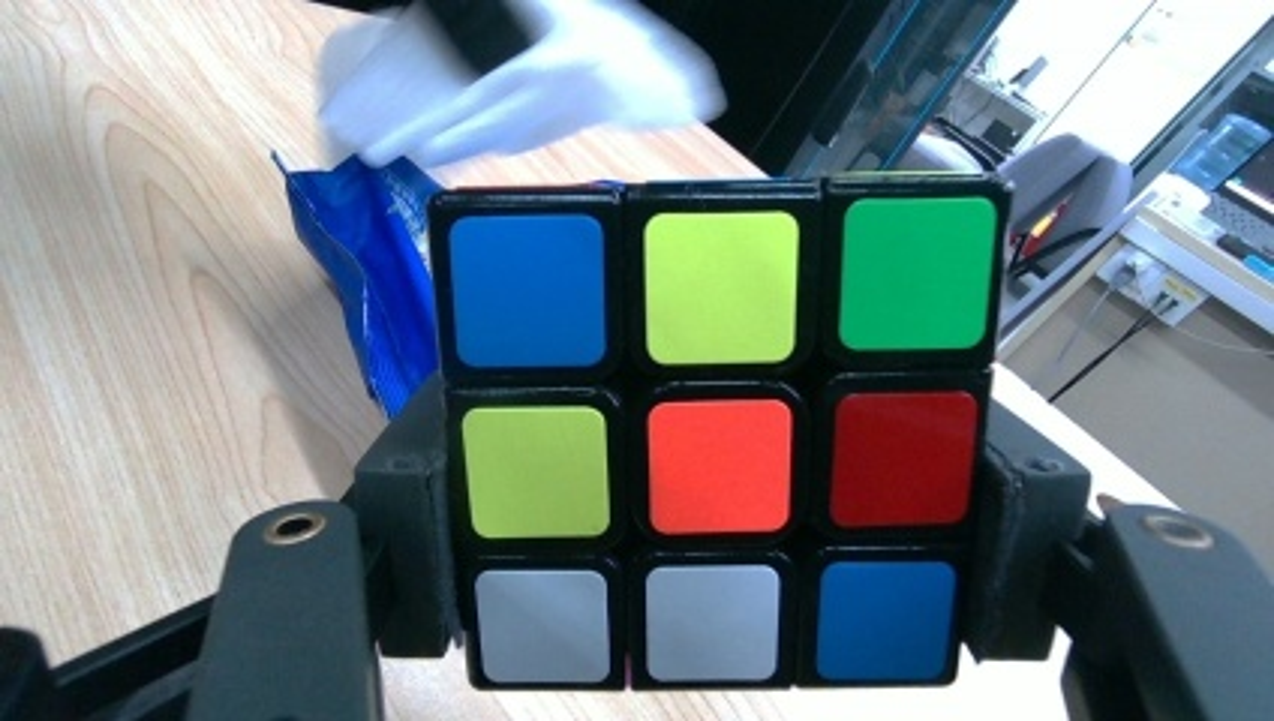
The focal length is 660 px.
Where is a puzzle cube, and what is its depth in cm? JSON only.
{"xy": [719, 437], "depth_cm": 7.4}
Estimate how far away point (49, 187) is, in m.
0.21
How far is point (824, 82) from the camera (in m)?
1.34
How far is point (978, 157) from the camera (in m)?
3.08
